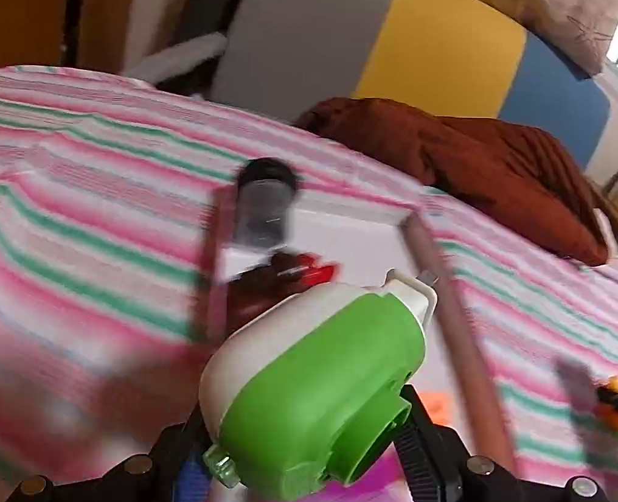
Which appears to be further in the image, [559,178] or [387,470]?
[559,178]

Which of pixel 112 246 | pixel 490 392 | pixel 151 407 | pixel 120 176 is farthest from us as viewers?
pixel 120 176

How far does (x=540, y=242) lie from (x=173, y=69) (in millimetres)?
741

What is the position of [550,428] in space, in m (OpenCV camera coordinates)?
(0.215, 0.149, 0.253)

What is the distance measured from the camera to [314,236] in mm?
330

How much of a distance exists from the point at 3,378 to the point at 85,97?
1.392 ft

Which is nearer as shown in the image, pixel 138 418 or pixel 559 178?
pixel 138 418

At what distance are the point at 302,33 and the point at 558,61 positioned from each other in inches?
28.63

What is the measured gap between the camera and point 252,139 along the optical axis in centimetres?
43.8

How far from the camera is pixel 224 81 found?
3.091 ft

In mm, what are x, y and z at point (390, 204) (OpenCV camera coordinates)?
(81, -47, 367)

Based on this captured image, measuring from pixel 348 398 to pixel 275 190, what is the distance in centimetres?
22.7

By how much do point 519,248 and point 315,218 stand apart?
0.311 m

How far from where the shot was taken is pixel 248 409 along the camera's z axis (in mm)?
75

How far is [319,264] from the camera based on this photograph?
30.5cm

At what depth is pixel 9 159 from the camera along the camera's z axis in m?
0.296

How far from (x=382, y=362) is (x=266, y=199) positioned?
0.212 metres

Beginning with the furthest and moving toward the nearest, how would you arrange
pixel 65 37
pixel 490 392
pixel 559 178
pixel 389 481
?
pixel 65 37, pixel 559 178, pixel 490 392, pixel 389 481

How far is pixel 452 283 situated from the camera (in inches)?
11.66

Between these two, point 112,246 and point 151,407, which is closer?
point 151,407

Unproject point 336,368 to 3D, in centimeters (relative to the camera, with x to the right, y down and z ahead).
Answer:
(0.6, 2.6, 8.1)

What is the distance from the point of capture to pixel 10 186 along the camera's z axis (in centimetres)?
25.9

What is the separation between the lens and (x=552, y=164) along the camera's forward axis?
586 millimetres
